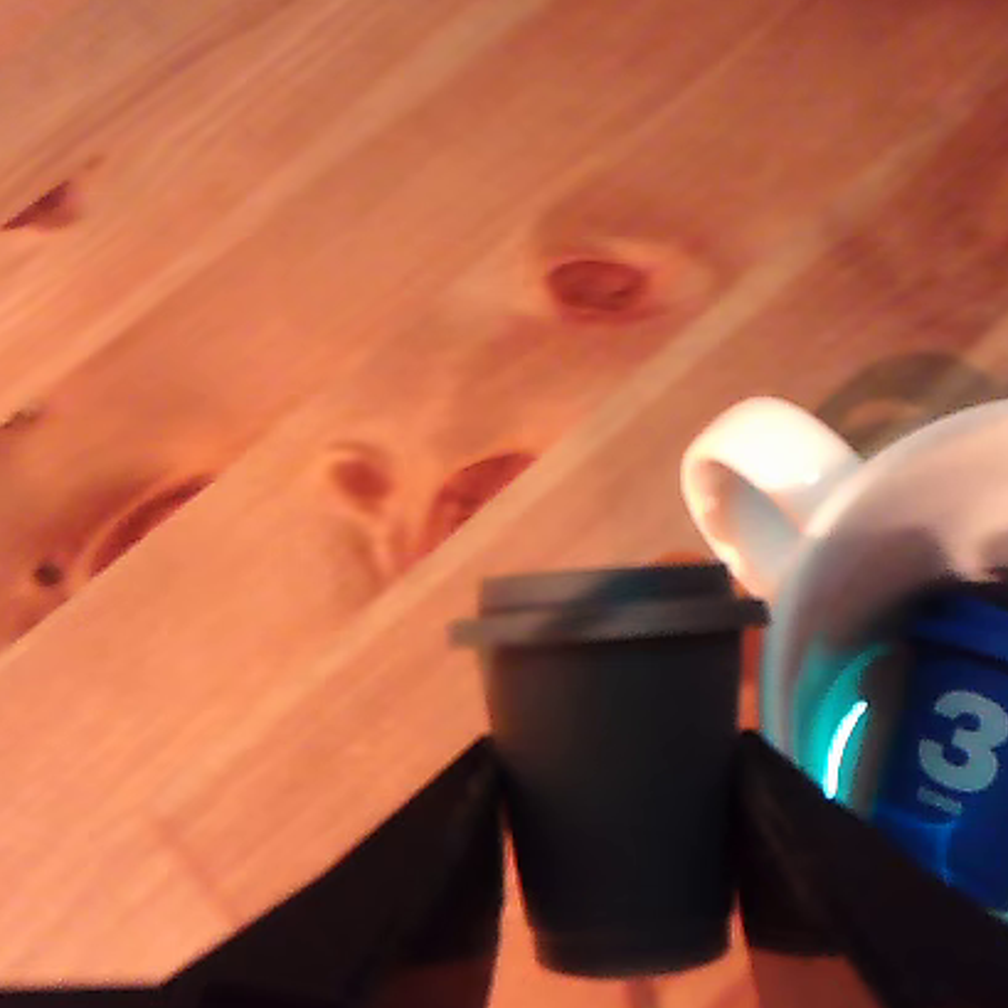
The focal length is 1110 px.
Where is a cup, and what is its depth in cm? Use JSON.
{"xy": [614, 666], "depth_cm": 11.1}
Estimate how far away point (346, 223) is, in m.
0.263
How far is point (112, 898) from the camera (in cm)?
21.2
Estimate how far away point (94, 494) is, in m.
0.244
